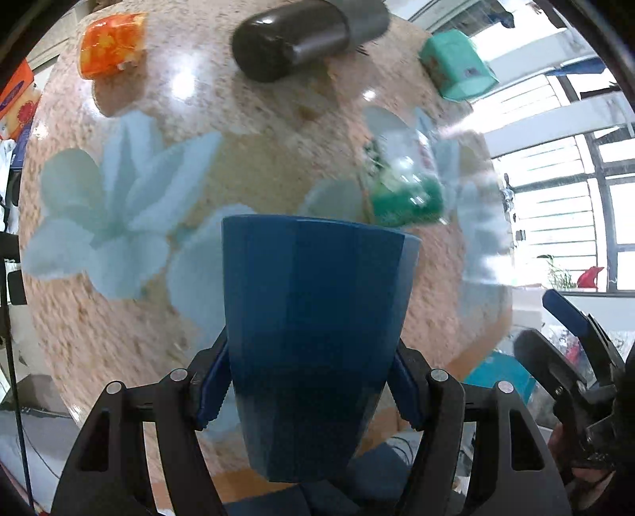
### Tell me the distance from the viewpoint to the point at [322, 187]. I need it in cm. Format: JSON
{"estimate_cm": 19.6}

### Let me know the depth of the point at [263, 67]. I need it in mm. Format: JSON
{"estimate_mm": 143}

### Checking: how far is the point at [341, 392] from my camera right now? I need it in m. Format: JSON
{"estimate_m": 0.073}

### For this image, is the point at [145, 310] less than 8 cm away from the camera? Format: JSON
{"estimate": false}

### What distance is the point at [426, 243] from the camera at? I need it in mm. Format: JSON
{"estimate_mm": 243}

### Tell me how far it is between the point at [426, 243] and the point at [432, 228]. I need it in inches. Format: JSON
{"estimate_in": 0.9}

